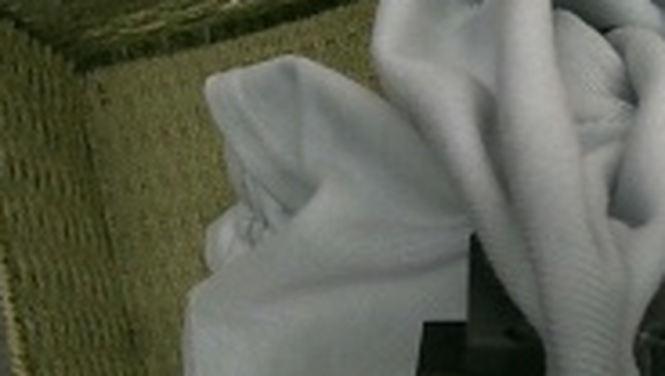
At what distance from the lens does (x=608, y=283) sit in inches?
3.23

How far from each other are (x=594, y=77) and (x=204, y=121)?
0.37 meters

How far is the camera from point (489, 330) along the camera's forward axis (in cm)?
8.4

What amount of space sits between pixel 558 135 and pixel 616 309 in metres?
0.02

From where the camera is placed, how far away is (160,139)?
0.48 metres

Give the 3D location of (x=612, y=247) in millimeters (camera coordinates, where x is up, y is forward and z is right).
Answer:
(-7, 86, 32)

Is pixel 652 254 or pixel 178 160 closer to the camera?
pixel 652 254

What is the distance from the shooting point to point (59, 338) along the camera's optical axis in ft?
1.28

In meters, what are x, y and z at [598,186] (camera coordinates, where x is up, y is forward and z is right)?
(0.000, 0.094, 0.033)

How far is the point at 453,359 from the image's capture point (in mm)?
86

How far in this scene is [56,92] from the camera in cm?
46.3

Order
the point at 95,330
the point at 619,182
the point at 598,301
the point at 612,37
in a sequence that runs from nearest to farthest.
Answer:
the point at 598,301 < the point at 619,182 < the point at 612,37 < the point at 95,330

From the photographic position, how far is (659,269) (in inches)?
3.51

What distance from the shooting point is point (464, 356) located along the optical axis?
0.278ft

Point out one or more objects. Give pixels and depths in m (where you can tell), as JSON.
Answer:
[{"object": "cloth", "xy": [583, 142]}, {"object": "basket", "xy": [77, 74], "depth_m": 0.493}]

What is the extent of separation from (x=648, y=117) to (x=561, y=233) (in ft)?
0.10

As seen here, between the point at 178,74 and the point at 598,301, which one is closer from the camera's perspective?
the point at 598,301

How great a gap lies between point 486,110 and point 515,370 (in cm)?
3.7
